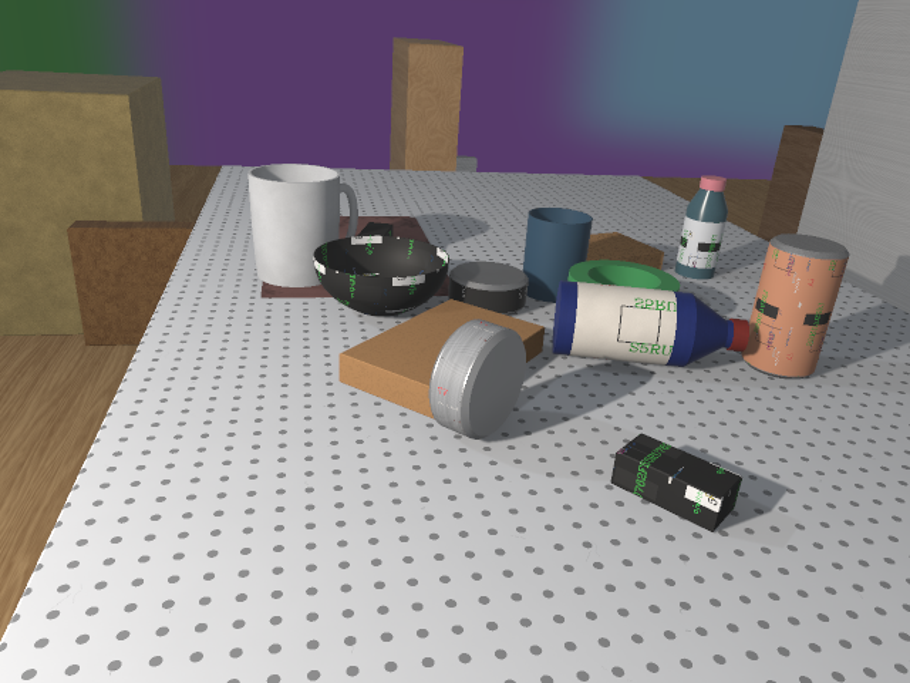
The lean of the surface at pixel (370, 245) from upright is 8°.
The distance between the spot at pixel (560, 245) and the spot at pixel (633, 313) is 17 centimeters.
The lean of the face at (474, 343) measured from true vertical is 63°.
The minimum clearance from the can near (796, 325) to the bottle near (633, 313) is 1 centimeter.
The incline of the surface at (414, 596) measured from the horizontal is 0°.
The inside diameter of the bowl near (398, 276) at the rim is 14 centimeters.
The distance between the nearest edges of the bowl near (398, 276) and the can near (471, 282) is 1 centimeter.
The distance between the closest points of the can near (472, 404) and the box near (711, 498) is 9 centimeters.
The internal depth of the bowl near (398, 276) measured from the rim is 5 centimeters.
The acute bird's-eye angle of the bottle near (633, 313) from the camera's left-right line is 6°.
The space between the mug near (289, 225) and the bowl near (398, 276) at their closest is 2 centimeters.
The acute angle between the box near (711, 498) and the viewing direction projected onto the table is 51°.
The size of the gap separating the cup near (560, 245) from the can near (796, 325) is 19 centimeters.
